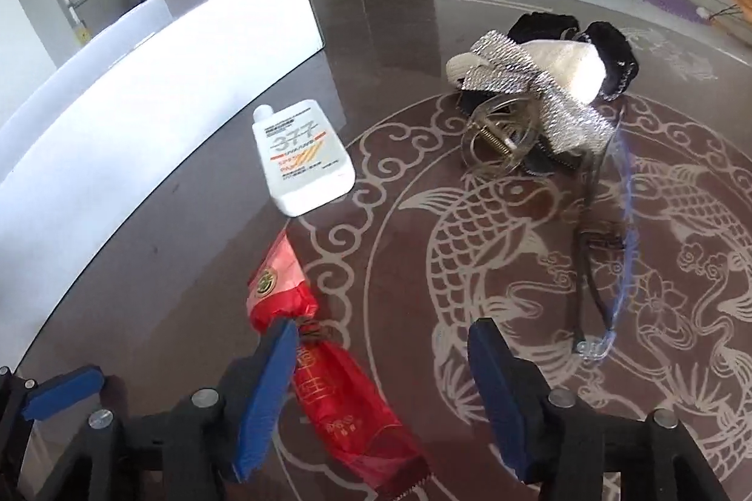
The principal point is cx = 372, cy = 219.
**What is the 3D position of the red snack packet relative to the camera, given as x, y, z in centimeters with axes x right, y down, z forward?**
(-1.3, 5.4, 11.3)

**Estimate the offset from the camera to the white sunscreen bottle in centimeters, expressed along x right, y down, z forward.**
(-4.5, -4.0, 20.8)

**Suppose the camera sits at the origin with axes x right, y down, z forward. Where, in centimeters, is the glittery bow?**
(7.3, -7.2, 16.0)

